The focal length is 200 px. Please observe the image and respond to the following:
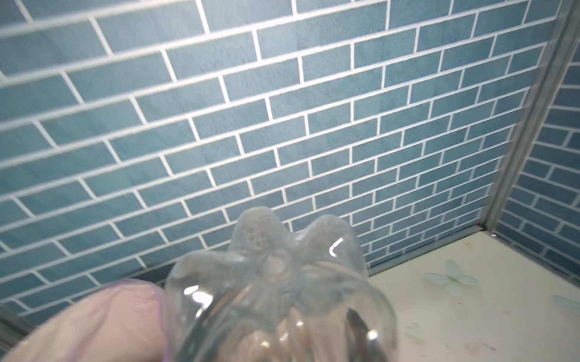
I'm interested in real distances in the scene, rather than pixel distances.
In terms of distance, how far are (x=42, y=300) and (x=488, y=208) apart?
1.162m

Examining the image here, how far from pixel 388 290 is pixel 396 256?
0.451 feet

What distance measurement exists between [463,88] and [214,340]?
0.603 meters

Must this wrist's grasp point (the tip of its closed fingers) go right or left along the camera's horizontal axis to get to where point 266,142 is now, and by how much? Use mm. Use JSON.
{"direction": "left", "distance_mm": 29}

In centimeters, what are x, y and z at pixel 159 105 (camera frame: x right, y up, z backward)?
(-18.1, 12.8, -30.1)

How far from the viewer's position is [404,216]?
0.567m

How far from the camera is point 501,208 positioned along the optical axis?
2.056ft

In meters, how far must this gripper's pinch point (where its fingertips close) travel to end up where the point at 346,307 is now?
0.206

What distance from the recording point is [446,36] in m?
0.368

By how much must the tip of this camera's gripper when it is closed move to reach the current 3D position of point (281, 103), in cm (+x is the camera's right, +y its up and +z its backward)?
(0.0, 20.0, -24.9)

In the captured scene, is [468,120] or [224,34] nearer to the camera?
[224,34]

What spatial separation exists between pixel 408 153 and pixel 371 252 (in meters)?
0.284

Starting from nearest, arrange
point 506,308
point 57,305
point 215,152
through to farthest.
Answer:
point 215,152 < point 57,305 < point 506,308

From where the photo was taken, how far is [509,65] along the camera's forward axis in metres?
0.437

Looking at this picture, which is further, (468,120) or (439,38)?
(468,120)

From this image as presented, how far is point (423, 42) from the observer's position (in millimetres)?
362

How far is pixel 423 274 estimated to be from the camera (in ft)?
1.864

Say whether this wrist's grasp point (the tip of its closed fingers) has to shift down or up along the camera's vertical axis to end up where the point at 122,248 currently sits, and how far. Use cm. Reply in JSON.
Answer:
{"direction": "down", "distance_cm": 3.8}

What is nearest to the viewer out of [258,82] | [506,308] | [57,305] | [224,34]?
[224,34]

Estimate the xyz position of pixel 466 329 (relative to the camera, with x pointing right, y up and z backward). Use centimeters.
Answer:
(41.3, -27.3, -45.1)

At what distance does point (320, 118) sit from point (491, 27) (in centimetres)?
36.4

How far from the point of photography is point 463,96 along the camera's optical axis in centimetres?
43.9

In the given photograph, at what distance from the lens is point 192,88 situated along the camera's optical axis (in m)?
0.301

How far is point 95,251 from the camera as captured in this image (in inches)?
14.82

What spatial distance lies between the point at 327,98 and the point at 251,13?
0.163 meters

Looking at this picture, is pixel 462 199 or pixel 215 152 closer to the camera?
pixel 215 152

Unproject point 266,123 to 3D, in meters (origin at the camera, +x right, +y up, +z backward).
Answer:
(-0.028, 0.120, -0.353)
